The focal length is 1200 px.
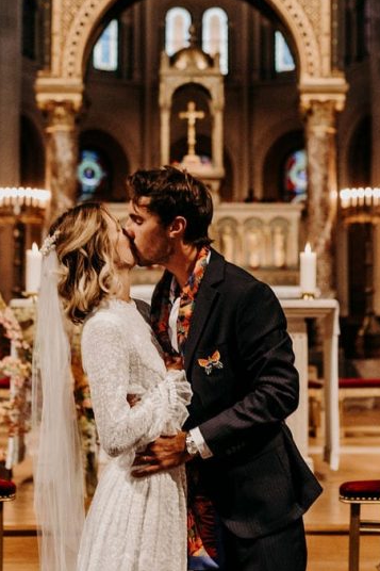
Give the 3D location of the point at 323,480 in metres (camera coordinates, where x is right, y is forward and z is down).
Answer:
(0.76, 6.86, 1.11)

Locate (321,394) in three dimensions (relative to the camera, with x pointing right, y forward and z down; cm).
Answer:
(92, 834, 76)

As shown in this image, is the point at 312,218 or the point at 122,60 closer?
the point at 312,218

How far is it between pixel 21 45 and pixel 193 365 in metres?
21.0

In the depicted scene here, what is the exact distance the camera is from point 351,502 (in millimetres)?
3686

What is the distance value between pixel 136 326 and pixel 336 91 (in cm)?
913

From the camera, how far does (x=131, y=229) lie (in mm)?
2942

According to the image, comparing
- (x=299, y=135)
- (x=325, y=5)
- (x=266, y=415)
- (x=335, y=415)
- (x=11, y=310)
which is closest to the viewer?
(x=266, y=415)

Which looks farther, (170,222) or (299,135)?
(299,135)

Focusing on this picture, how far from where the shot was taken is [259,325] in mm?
2949

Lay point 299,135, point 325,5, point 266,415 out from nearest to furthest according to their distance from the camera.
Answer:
point 266,415, point 325,5, point 299,135

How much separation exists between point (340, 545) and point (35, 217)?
21.5 feet

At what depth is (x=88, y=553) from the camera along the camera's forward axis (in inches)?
114

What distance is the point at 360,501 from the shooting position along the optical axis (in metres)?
3.63

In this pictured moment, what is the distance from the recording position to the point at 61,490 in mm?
3153

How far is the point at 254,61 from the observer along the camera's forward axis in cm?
2704

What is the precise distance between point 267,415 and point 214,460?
193mm

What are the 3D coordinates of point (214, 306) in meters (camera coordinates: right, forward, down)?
(0.06, 2.95, 0.05)

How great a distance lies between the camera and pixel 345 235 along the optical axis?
23.9 meters

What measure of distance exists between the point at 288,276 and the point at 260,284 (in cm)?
918

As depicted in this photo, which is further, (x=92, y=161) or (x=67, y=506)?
(x=92, y=161)

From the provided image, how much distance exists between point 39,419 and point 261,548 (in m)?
0.78

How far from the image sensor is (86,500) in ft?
18.8
